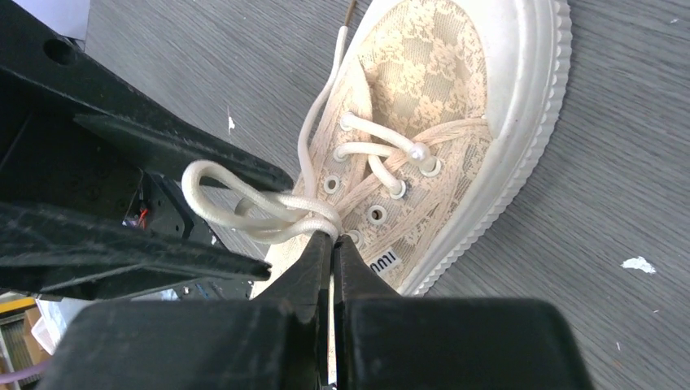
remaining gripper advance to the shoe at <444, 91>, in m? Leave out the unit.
0.052

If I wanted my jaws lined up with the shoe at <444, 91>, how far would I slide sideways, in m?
0.048 to the right

